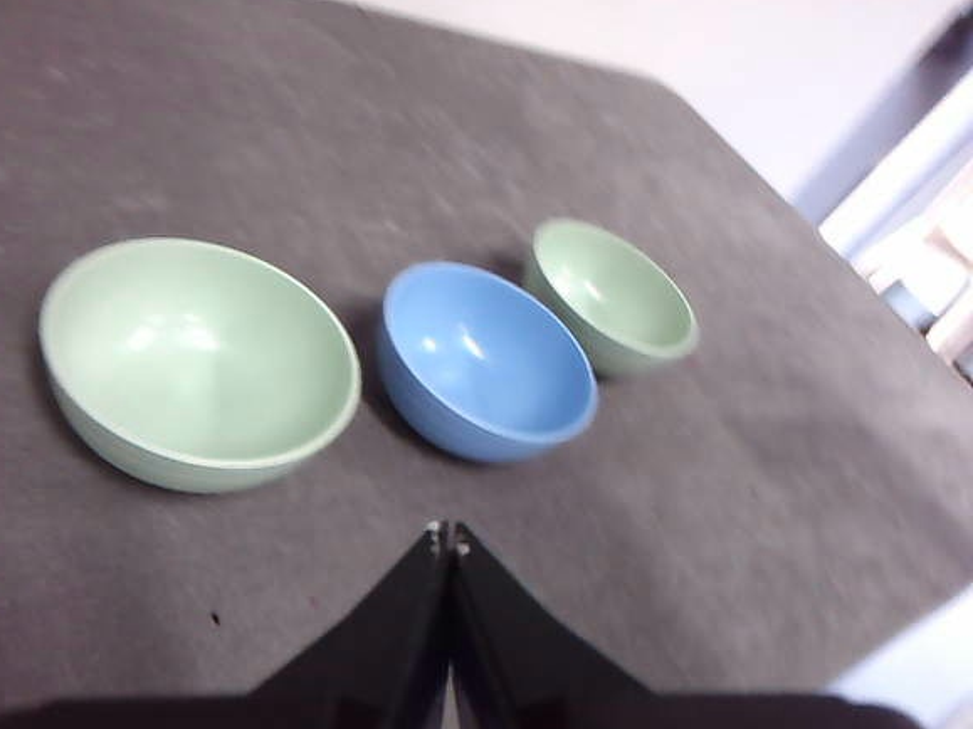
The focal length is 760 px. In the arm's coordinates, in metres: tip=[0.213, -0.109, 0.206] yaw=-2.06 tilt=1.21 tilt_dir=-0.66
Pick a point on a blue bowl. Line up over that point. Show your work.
Blue bowl: at (491, 360)
Going straight down, the gripper lands: below the picture
Error right in the picture ≈ 0.117 m
Error up in the picture ≈ 0.302 m
Picture right, in the arm's axes = (cos(yaw), sin(yaw)) = (cos(-2.06), sin(-2.06)) = (-0.470, -0.883)
Picture up, in the arm's axes = (-sin(yaw), cos(yaw)) = (0.883, -0.470)
Move = error right × picture right + error up × picture up = 0.117 × (-0.470, -0.883) + 0.302 × (0.883, -0.470) = (0.212, -0.245) m
New position = tip + move = (0.213, -0.109) + (0.212, -0.245) = (0.425, -0.354) m
Length of the move = √(0.212² + (-0.245)²) = 0.324 m
Lined up to begin with (within 0.02 m)? 0.324 ≥ 0.02, so no
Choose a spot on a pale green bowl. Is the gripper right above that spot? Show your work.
Pale green bowl: at (199, 360)
Going straight down, the gripper lands: below the picture
Error right in the picture ≈ -0.057 m
Error up in the picture ≈ 0.228 m
Picture right, in the arm's axes = (cos(yaw), sin(yaw)) = (cos(-2.06), sin(-2.06)) = (-0.470, -0.883)
Picture up, in the arm's axes = (-sin(yaw), cos(yaw)) = (0.883, -0.470)
Move = error right × picture right + error up × picture up = -0.057 × (-0.470, -0.883) + 0.228 × (0.883, -0.470) = (0.228, -0.057) m
New position = tip + move = (0.213, -0.109) + (0.228, -0.057) = (0.441, -0.166) m
Length of the move = √(0.228² + (-0.057)²) = 0.235 m
Lined up (within 0.02 m)? 0.235 ≥ 0.02, so no
